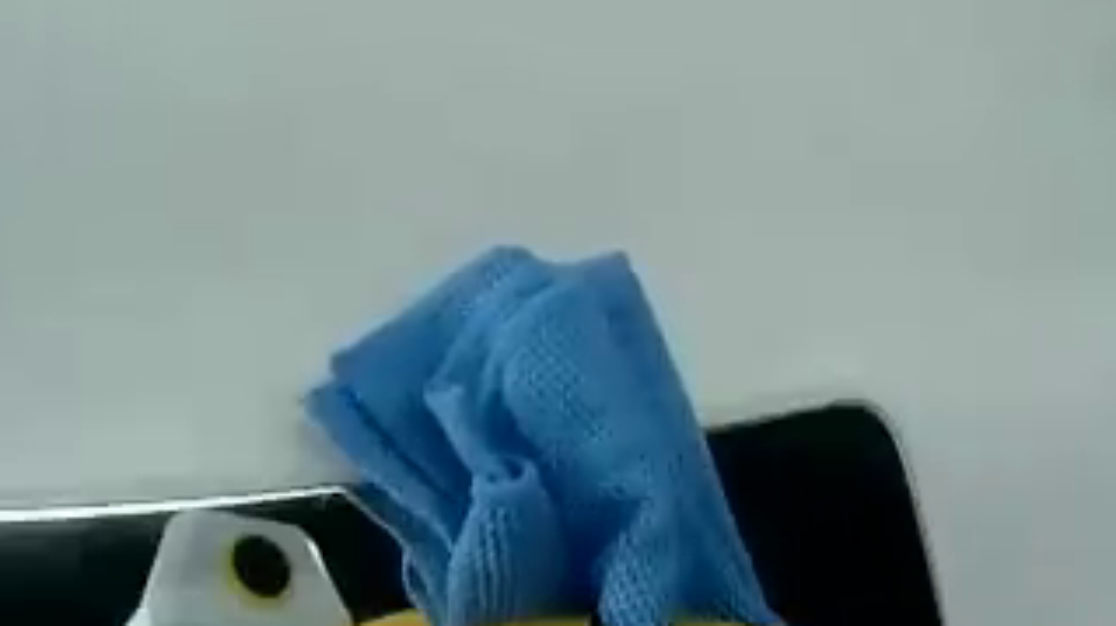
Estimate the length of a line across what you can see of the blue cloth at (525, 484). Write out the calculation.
True size ≈ 5.9 cm
Edges: (393, 541), (693, 414)
Size in the image = √((693 - 393)² + (541 - 414)²) = 326 px
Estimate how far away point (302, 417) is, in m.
0.127
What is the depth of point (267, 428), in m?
0.123
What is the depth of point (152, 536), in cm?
10.6
